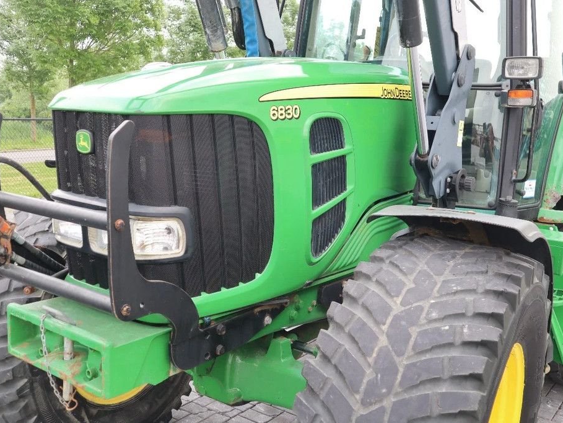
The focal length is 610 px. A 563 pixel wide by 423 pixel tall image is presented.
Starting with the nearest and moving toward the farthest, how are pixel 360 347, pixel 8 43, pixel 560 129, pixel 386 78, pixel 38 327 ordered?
pixel 360 347
pixel 38 327
pixel 386 78
pixel 560 129
pixel 8 43

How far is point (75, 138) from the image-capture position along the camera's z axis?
2.46 meters

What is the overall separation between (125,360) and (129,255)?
400 mm

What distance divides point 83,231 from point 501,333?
1.63m

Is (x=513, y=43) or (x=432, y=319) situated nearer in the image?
(x=432, y=319)

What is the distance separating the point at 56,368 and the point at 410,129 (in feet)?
6.59

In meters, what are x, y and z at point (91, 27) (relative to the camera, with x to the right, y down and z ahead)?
(-4.71, -4.57, 15.13)

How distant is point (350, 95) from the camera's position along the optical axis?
9.01 feet

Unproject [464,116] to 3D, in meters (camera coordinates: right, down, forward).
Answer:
(0.92, -0.48, 3.06)

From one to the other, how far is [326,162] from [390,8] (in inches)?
51.0

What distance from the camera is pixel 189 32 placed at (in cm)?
2092

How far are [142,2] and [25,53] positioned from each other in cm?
657

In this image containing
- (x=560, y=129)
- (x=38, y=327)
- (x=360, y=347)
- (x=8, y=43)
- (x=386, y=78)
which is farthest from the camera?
(x=8, y=43)

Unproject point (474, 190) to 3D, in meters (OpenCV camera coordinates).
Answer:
(0.99, -0.11, 3.13)

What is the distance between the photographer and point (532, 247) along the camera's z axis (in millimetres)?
2652

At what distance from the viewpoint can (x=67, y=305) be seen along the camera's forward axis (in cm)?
251

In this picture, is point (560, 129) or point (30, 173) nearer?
point (30, 173)

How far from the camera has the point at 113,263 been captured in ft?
6.64

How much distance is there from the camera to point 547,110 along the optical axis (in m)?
3.52

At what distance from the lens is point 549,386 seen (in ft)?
13.3

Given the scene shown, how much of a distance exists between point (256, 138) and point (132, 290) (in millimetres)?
746

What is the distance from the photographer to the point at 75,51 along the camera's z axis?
1523 cm

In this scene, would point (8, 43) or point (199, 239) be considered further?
point (8, 43)
